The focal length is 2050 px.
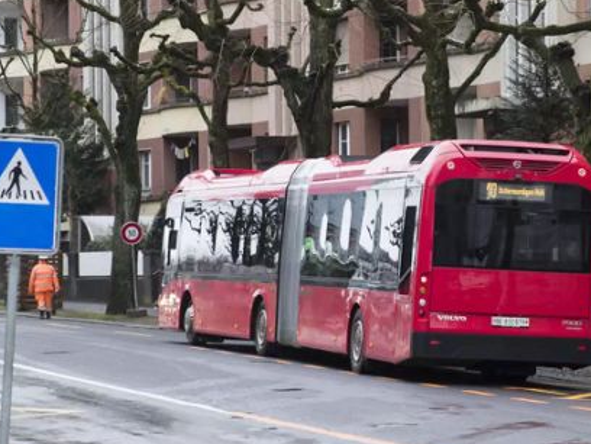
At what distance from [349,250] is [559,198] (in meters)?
3.79

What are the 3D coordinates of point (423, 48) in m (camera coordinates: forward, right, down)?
(33.67, 2.11, -2.85)

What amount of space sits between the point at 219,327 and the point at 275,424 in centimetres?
1572

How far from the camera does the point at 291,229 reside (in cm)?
3226

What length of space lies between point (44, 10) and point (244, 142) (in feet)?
51.7

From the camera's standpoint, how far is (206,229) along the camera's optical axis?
36.8 metres

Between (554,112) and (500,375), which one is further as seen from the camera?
(554,112)

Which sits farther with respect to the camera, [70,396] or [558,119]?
[558,119]

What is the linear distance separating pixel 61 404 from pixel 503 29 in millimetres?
8508

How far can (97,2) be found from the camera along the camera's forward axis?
65976 millimetres

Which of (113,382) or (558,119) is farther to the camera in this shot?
(558,119)

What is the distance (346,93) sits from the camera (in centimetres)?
5920

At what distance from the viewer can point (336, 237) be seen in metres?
30.1

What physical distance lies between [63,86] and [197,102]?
1791 cm

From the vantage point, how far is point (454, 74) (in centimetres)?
5450

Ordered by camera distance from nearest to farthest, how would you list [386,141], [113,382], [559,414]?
[559,414] < [113,382] < [386,141]

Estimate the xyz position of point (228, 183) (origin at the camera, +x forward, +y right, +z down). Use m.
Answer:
(36.20, -1.19, -0.68)

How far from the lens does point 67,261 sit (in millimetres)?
68731

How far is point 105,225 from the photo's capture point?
68061mm

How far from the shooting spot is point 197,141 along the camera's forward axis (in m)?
68.6

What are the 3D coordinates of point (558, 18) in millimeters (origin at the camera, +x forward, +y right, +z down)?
(50064, 6449, -4991)

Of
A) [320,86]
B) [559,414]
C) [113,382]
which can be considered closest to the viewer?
[559,414]

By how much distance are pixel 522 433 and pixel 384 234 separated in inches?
374
